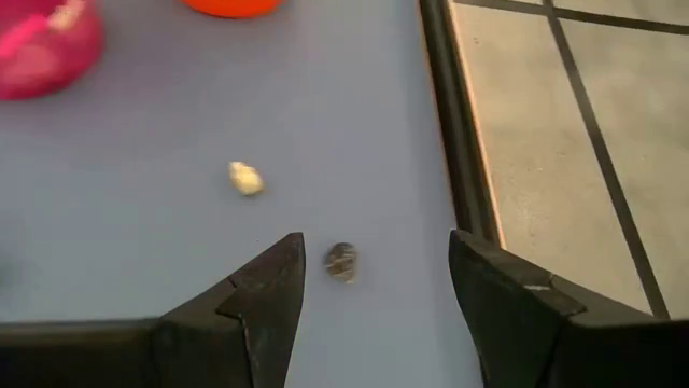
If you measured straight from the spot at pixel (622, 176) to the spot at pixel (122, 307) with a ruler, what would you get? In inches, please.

67.4 inches

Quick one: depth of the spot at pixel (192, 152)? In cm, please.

22.9 centimeters

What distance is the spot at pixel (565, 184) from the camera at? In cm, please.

130.2 centimeters

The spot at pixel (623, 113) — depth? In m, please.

1.501 meters

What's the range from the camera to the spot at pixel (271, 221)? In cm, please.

22.4 centimeters

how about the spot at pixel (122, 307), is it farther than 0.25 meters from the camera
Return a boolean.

false

